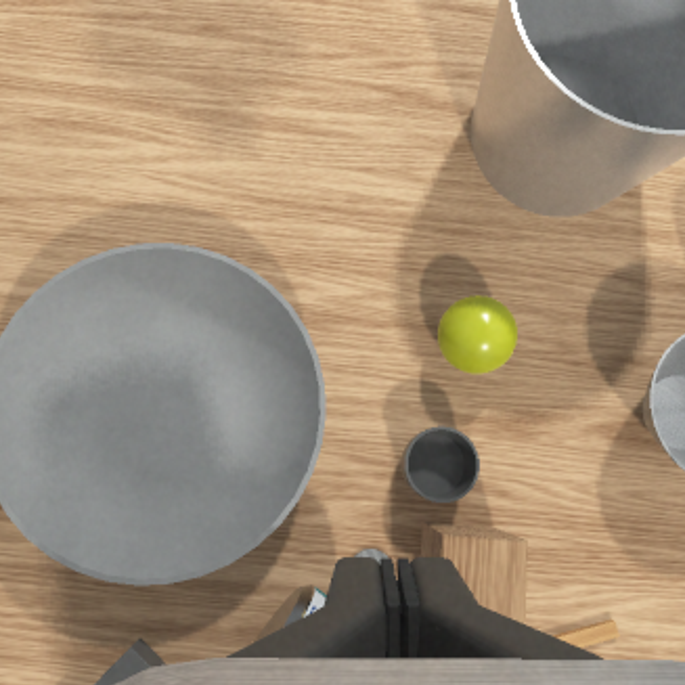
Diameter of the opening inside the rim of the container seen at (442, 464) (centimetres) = 3.6
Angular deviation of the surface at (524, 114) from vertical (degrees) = 7
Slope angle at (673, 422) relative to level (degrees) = 0
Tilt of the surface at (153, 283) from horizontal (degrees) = 42
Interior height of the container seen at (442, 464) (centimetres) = 2.2
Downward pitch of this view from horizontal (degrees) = 78
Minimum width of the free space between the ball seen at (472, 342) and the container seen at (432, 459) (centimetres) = 3.3
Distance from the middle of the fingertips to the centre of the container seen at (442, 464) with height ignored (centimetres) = 5.6
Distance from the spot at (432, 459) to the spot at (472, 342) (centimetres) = 7.0
